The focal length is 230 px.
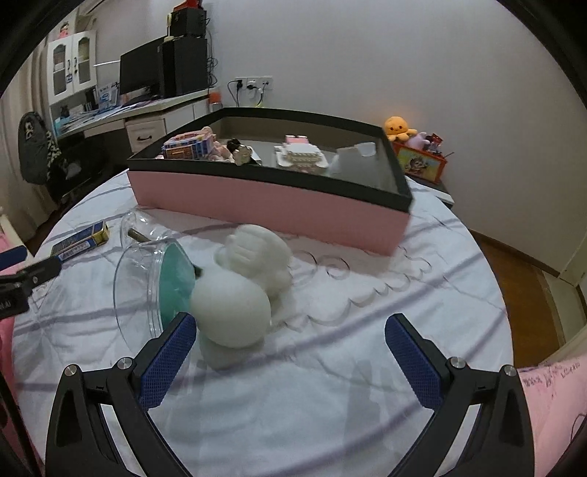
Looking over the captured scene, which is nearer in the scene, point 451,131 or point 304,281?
point 304,281

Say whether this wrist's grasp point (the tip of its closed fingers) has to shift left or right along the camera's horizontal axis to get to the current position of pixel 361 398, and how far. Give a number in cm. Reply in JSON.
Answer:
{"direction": "right", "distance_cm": 3.8}

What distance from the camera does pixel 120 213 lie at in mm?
197

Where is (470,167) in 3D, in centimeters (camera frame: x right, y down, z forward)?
(114.4, -53.0, 101.1)

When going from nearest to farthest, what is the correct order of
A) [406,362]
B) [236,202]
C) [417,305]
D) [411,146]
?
[406,362], [417,305], [236,202], [411,146]

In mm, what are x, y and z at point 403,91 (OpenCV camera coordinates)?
(618, -860, 873)

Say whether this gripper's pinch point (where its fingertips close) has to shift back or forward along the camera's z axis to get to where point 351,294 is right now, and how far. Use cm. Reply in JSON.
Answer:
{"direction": "forward", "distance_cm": 1.9}

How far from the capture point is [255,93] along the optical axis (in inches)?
42.40

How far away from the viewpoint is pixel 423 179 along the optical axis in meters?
1.000

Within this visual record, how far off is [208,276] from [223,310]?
0.021 m

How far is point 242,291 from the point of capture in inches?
4.12

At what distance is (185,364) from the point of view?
0.347 ft

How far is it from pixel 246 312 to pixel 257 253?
32 mm

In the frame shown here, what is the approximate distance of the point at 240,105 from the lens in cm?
114.6

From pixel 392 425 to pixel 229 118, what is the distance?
1.424 feet

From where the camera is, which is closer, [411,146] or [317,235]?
[317,235]

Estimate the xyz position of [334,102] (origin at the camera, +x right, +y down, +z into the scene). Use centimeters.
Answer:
(24.9, -82.2, 103.6)

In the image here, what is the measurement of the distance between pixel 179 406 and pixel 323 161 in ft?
0.649

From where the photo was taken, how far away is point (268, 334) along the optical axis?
0.125m

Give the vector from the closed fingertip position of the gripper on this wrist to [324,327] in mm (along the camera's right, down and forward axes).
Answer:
(20, 9, 1)

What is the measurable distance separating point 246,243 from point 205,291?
1.32 inches

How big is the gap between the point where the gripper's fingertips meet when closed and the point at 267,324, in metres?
0.021

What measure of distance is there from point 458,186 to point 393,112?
2.145 ft

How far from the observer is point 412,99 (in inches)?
34.93

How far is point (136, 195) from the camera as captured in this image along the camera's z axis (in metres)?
0.202

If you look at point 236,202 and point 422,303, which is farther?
point 236,202

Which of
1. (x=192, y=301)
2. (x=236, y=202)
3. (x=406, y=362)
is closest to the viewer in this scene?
(x=406, y=362)
